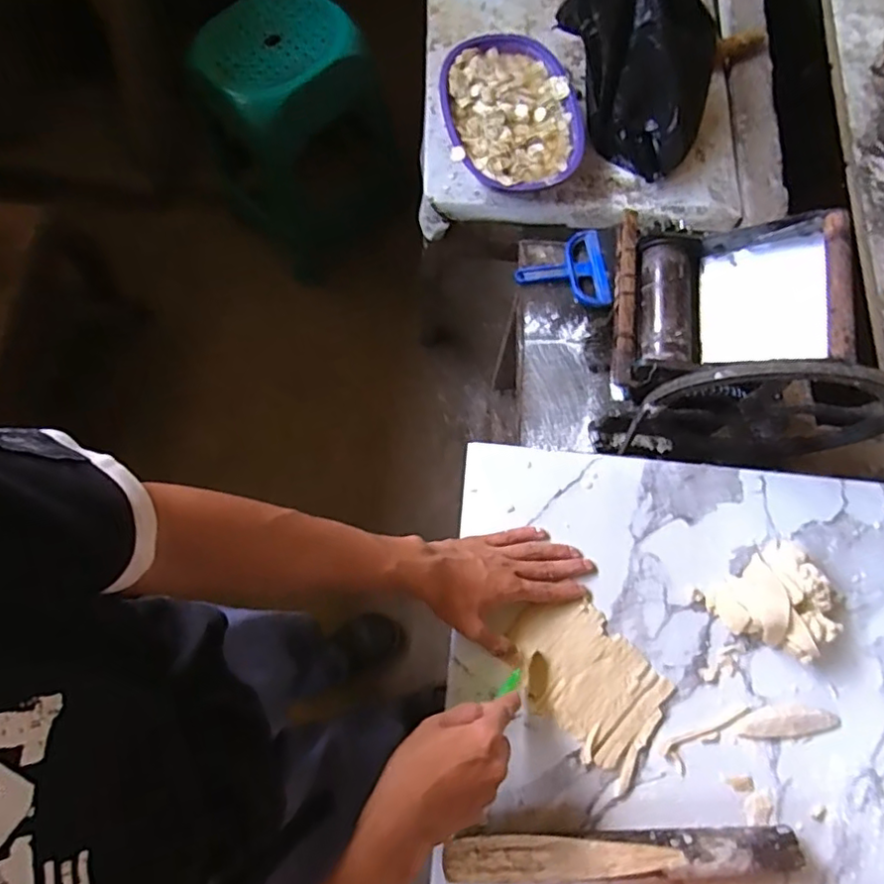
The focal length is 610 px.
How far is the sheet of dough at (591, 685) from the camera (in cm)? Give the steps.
Opposite edges: (519, 615), (648, 746)
True span: about 17.7 cm
Span in pixels = sqrt((648 - 519)^2 + (746 - 615)^2) = 184 px
Depth = focal length * true span / span in pixels = 610 * 17.7 / 184 = 58.7 cm
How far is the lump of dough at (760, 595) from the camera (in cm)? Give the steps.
Opposite edges: (743, 568), (819, 655)
True span: about 11.2 cm
Span in pixels = sqrt((819 - 743)^2 + (655 - 568)^2) = 116 px
Depth = focal length * true span / span in pixels = 610 * 11.2 / 116 = 58.9 cm
